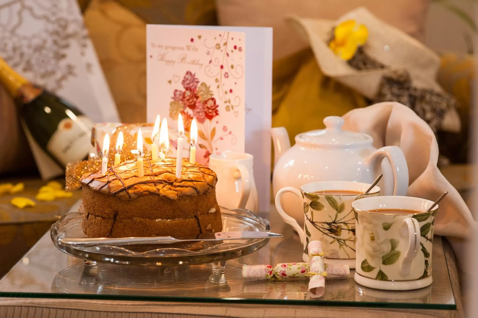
camera depth of the white teapot near [334, 162] (centimetres) ... 102.0
Euclidean the birthday card near [215, 90]–the glass cake stand near [168, 251] (centimetres) ... 33.8
nearer item, the cake knife near [166, 238] vs the cream draped cloth near [418, 163] ... cake knife
excess range of the surface at [225, 178] relative to the glass cake stand near [168, 251] (centimetres) ... 18.8
distance the birthday cake near [150, 200] to the white teapot near [334, 162] (centimetres) ... 24.9
the birthday cake near [150, 200] or the birthday card near [215, 90] farther away ... birthday card
the surface at [323, 233] observed depth (centimetres) ... 92.2
Distance (the cake knife near [166, 238], the surface at [323, 233]) (centimetres) ... 18.0
